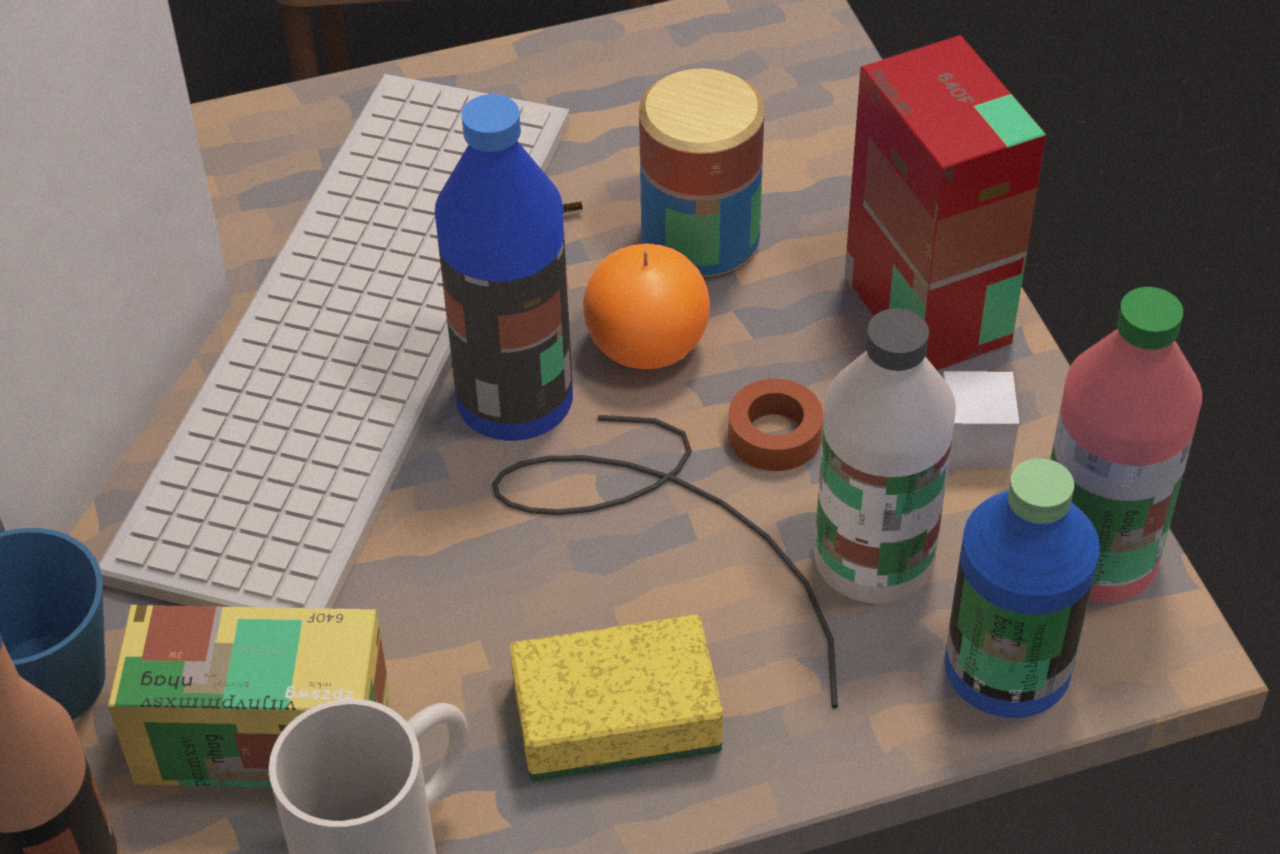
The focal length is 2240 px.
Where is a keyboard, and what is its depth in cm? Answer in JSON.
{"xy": [316, 376], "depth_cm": 130.7}
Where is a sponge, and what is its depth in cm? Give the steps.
Pixel: (616, 697)
Endpoints: (518, 712), (715, 681)
Apparent size = sqrt((715 - 518)**2 + (712 - 681)**2) = 199 px
Actual size ~ 10.2 cm
Distance = focal length * actual size / apparent size = 2240 * 10.2 / 199 = 114.8 cm
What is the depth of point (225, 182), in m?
1.442
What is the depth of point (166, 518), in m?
1.239
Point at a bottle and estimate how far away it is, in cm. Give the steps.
Pixel: (1129, 438)
Endpoints: (1056, 427), (1186, 460)
Apparent size = sqrt((1186 - 1056)**2 + (460 - 427)**2) = 134 px
Actual size ~ 6.7 cm
Distance = focal length * actual size / apparent size = 2240 * 6.7 / 134 = 112.0 cm
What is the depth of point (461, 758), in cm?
110.5
